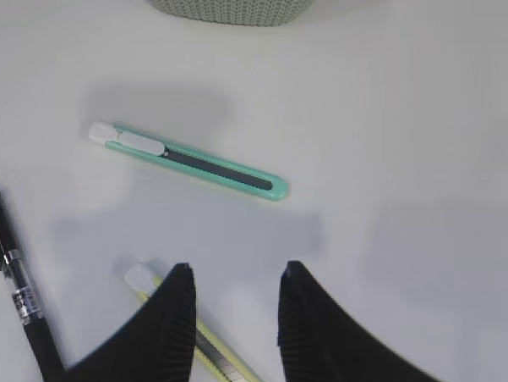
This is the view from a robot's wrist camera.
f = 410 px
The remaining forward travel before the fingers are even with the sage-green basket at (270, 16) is 8 in.
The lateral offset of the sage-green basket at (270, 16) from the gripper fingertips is 1 in to the right.
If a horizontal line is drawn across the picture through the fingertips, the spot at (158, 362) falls below it.
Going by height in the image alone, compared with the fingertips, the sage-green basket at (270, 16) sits higher.
